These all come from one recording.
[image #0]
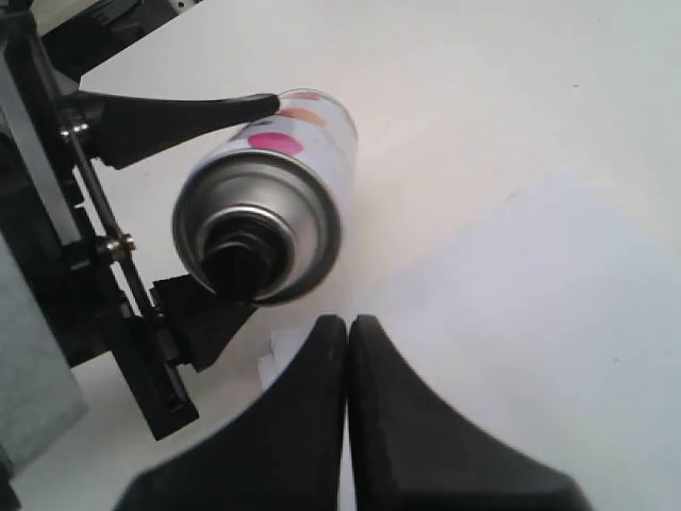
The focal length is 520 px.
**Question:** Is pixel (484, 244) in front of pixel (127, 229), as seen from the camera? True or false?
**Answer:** true

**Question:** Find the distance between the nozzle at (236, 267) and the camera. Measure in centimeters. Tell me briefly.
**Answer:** Looks like 16 cm.

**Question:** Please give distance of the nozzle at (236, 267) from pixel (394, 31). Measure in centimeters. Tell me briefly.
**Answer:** They're about 40 cm apart.

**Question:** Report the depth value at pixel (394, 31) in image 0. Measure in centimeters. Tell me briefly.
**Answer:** 50 cm or so.

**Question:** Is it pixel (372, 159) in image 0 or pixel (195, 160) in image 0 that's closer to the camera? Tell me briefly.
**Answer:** Pixel (372, 159) in image 0 is closer.

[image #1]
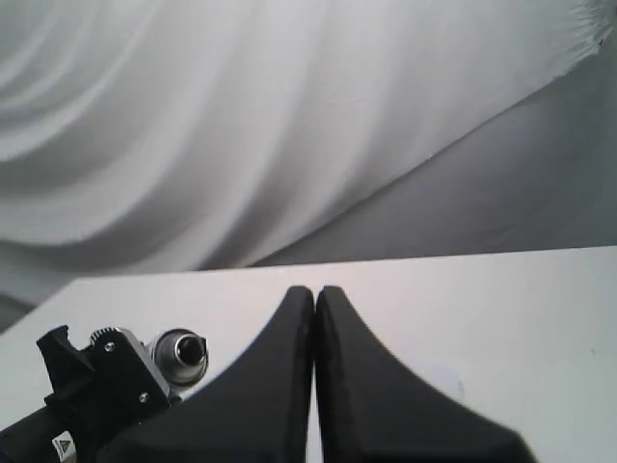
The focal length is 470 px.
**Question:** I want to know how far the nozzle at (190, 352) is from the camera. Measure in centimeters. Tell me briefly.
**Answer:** 45 cm.

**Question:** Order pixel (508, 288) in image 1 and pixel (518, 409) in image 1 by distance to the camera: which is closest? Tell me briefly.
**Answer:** Closer: pixel (518, 409) in image 1

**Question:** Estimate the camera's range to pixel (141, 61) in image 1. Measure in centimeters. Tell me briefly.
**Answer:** About 105 cm from the camera.

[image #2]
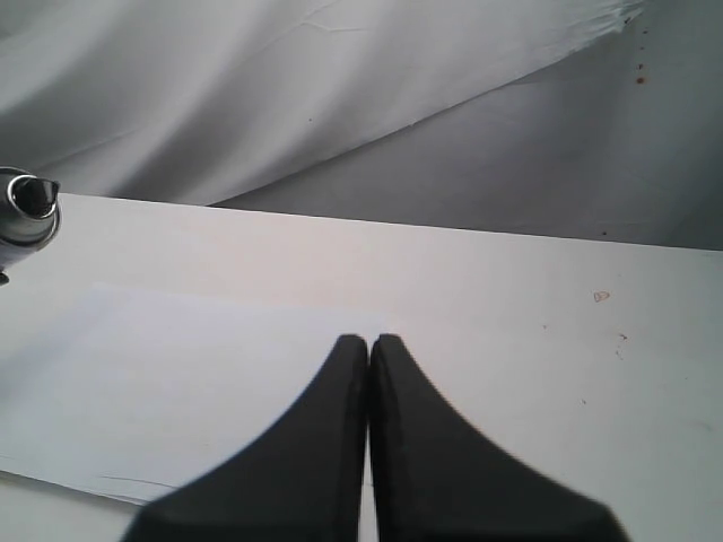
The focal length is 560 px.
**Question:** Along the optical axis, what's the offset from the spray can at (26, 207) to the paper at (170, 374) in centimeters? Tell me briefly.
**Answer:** 8 cm, approximately.

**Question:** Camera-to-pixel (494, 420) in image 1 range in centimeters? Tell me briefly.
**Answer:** Close to 46 cm.

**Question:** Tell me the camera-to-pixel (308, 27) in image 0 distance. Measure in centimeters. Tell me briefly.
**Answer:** Looks like 58 cm.

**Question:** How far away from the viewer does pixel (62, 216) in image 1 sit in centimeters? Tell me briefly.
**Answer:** It's 140 cm away.

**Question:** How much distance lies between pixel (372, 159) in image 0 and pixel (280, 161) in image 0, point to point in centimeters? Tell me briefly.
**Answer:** The distance is about 24 cm.

